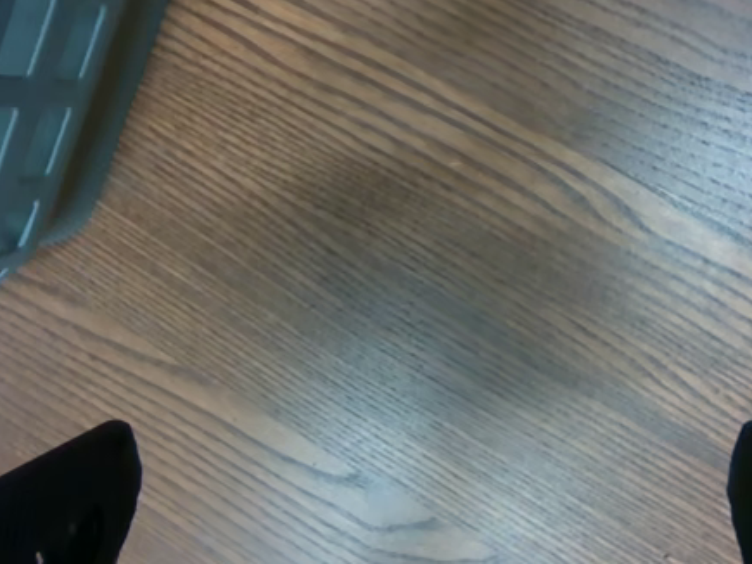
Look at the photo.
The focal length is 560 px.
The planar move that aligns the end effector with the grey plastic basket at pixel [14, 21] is 12 cm to the left and 6 cm up.
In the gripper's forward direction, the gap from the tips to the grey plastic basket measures 10 cm.
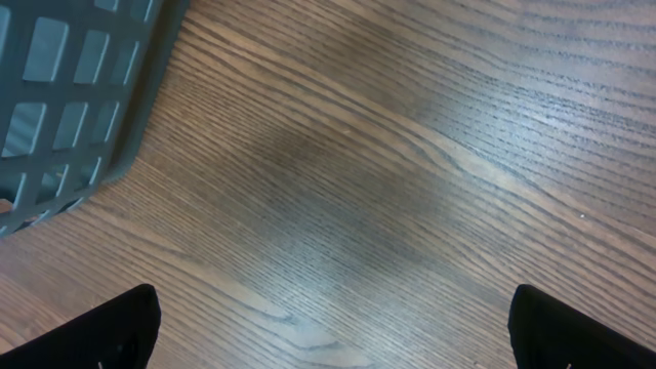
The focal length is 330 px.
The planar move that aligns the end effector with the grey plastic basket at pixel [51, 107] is 13 cm to the left and 4 cm up.
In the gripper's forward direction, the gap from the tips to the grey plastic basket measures 8 cm.
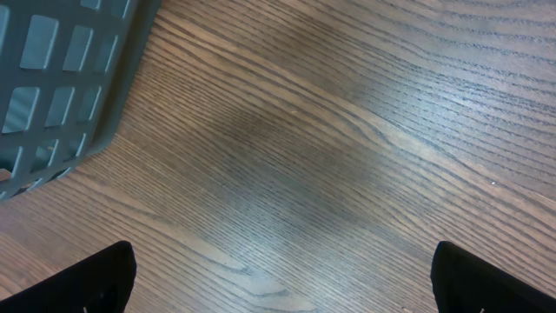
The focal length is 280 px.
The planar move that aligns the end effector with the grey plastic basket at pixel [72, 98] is 13 cm to the left and 3 cm up.
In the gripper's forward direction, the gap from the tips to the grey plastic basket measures 10 cm.
